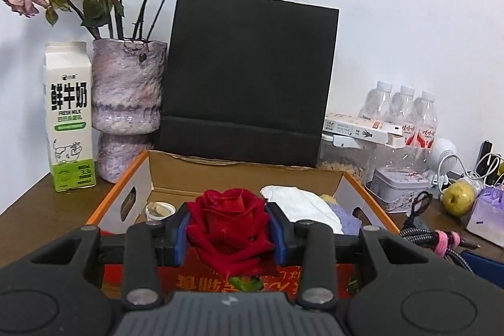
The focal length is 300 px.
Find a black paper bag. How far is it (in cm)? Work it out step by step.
Pixel: (246, 81)
Endpoints: (166, 69), (328, 89)
Apparent size = √((328 − 166)² + (89 − 69)²) = 163 px
Real size ≈ 25.0 cm
Distance = focal length × real size / apparent size = 300 × 25.0 / 163 = 46.0 cm
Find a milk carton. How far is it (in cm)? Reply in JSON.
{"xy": [68, 74], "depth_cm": 38.9}
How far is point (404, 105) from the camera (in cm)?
55.6
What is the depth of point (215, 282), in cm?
25.6
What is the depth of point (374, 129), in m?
0.447
